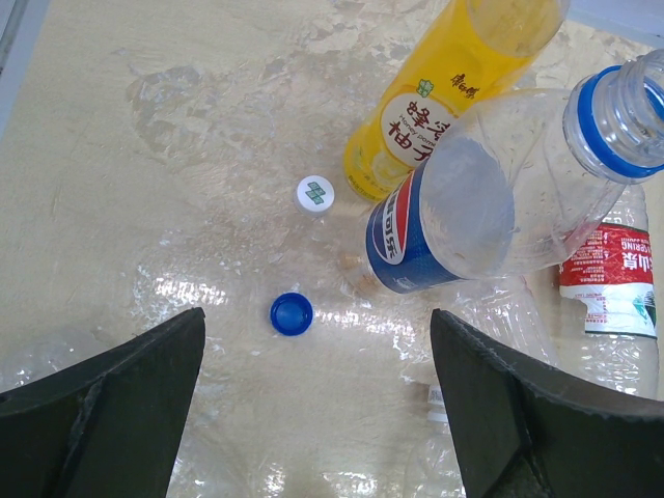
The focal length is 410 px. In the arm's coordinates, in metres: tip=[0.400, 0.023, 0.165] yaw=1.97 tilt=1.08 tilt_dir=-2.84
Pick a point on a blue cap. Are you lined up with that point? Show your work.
Blue cap: pixel (292, 311)
Spot straight below the gripper: (285, 332)
Offset right in the picture ≈ 0.004 m
Offset up in the picture ≈ 0.015 m
Picture right, in the arm's axes = (cos(yaw), sin(yaw)) = (cos(1.97), sin(1.97)) = (-0.389, 0.921)
Picture up, in the arm's axes = (-sin(yaw), cos(yaw)) = (-0.921, -0.389)
Move = offset right * picture right + offset up * picture up = 0.004 * (-0.389, 0.921) + 0.015 * (-0.921, -0.389) = (-0.015, -0.002) m
Target = tip + move = (0.400, 0.023) + (-0.015, -0.002) = (0.385, 0.021) m
Length of the move = sqrt((-0.015)^2 + (-0.002)^2) = 0.015 m
Lined up (within 0.02 m)? 0.015 < 0.02, so yes
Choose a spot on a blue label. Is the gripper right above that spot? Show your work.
Blue label: pixel (402, 259)
Spot straight below the gripper: (285, 332)
Offset right in the picture ≈ 0.050 m
Offset up in the picture ≈ 0.033 m
Picture right, in the arm's axes = (cos(yaw), sin(yaw)) = (cos(1.97), sin(1.97)) = (-0.389, 0.921)
Picture up, in the arm's axes = (-sin(yaw), cos(yaw)) = (-0.921, -0.389)
Move = offset right * picture right + offset up * picture up = 0.050 * (-0.389, 0.921) + 0.033 * (-0.921, -0.389) = (-0.050, 0.033) m
Target = tip + move = (0.400, 0.023) + (-0.050, 0.033) = (0.350, 0.056) m
Length of the move = sqrt((-0.050)^2 + 0.033^2) = 0.060 m
Lined up (within 0.02 m)? 0.060 >= 0.02, so no
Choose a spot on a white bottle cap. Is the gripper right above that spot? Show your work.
White bottle cap: pixel (314, 194)
Spot straight below the gripper: (285, 332)
Offset right in the picture ≈ 0.018 m
Offset up in the picture ≈ 0.101 m
Picture right, in the arm's axes = (cos(yaw), sin(yaw)) = (cos(1.97), sin(1.97)) = (-0.389, 0.921)
Picture up, in the arm's axes = (-sin(yaw), cos(yaw)) = (-0.921, -0.389)
Move = offset right * picture right + offset up * picture up = 0.018 * (-0.389, 0.921) + 0.101 * (-0.921, -0.389) = (-0.100, -0.023) m
Target = tip + move = (0.400, 0.023) + (-0.100, -0.023) = (0.300, 0.000) m
Length of the move = sqrt((-0.100)^2 + (-0.023)^2) = 0.103 m
Lined up (within 0.02 m)? 0.103 >= 0.02, so no
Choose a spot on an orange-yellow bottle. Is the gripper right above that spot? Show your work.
Orange-yellow bottle: pixel (480, 44)
Spot straight below the gripper: (285, 332)
Offset right in the picture ≈ 0.061 m
Offset up in the picture ≈ 0.110 m
Picture right, in the arm's axes = (cos(yaw), sin(yaw)) = (cos(1.97), sin(1.97)) = (-0.389, 0.921)
Picture up, in the arm's axes = (-sin(yaw), cos(yaw)) = (-0.921, -0.389)
Move = offset right * picture right + offset up * picture up = 0.061 * (-0.389, 0.921) + 0.110 * (-0.921, -0.389) = (-0.125, 0.013) m
Target = tip + move = (0.400, 0.023) + (-0.125, 0.013) = (0.275, 0.036) m
Length of the move = sqrt((-0.125)^2 + 0.013^2) = 0.126 m
Lined up (within 0.02 m)? 0.126 >= 0.02, so no
